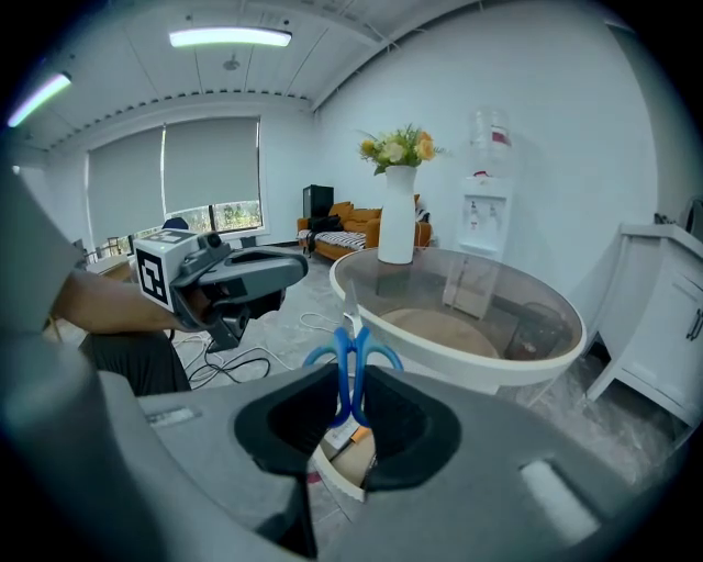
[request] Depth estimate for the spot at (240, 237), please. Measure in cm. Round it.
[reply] around 264 centimeters
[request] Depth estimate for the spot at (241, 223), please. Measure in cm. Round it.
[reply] around 270 centimeters
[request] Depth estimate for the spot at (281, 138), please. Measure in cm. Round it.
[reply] around 239 centimeters
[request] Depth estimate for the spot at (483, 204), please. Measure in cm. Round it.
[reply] around 75 centimeters
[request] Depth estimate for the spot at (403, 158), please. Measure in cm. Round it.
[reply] around 32 centimeters
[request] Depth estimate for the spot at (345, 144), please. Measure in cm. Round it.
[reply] around 204 centimeters
